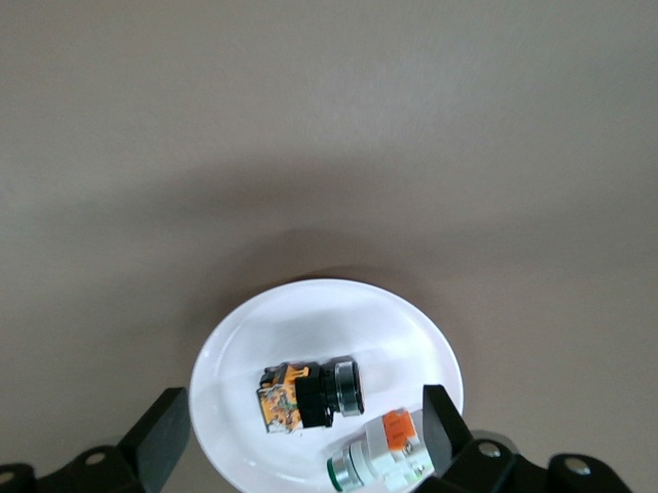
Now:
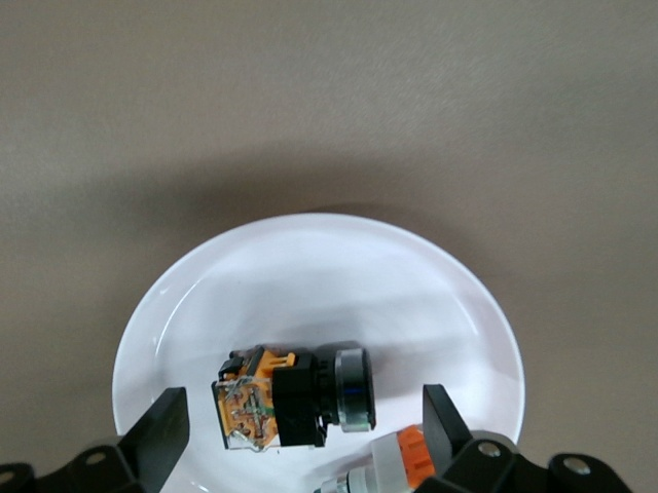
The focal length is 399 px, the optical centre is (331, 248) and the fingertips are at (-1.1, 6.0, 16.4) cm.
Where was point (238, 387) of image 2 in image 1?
[273, 392]
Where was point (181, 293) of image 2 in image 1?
[229, 333]
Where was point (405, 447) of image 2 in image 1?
[387, 425]
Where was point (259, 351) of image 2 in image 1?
[284, 367]
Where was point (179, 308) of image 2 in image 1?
[228, 343]
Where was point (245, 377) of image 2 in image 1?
[277, 385]
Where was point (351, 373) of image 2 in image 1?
[345, 378]
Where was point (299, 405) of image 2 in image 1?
[313, 401]
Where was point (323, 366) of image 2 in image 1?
[327, 374]
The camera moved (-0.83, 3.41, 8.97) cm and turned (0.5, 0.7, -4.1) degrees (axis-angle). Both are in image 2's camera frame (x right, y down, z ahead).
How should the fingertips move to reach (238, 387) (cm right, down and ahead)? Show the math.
In image 1: (273, 392)
Lens distortion: small
Without the rotation = (273, 392) rotated by (-0.5, -0.7, 4.1) degrees = (257, 392)
Shift in x = 257 − 238 = 19 px
Pixels from centre = 257 − 331 = -74 px
Depth = (focal length × move right − pixels from centre × move ahead) / shift = (399 × (-0.83) − (-74) × 8.97) / 19 = (-331.17 − (-663.78)) / 19 = 332.61 / 19 = 17.5 cm
Right of the camera = (x − centre x) × depth / focal length = (238 − 331) × 17.5 / 399 = -4.1 cm
Down from the camera = (y − centre y) × depth / focal length = (387 − 248) × 17.5 / 399 = 6.1 cm
From the fingertips = (right, down, depth) − fingertips = (-4.1, 6.1, 17.5) − (-1.1, 6.0, 16.4) = (-3.0, 0.1, 1.1) cm
Would closing now pinch that exact spot? maybe
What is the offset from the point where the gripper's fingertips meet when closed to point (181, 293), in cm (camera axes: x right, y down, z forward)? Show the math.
In image 1: (229, 333)
Lens distortion: small
Without the rotation = (229, 333) rotated by (-0.5, -0.7, 4.1) degrees = (218, 329)
Shift in x = 218 − 181 = 37 px
Pixels from centre = 218 − 331 = -113 px
Depth = (focal length × move right − pixels from centre × move ahead) / shift = (399 × (-0.83) − (-113) × 8.97) / 37 = (-331.17 − (-1013.61)) / 37 = 682.44 / 37 = 18.4 cm
Right of the camera = (x − centre x) × depth / focal length = (181 − 331) × 18.4 / 399 = -6.9 cm
Down from the camera = (y − centre y) × depth / focal length = (293 − 248) × 18.4 / 399 = 2.1 cm
From the fingertips = (right, down, depth) − fingertips = (-6.9, 2.1, 18.4) − (-1.1, 6.0, 16.4) = (-5.8, -3.9, 2.0) cm
Would closing now pinch that exact spot? no
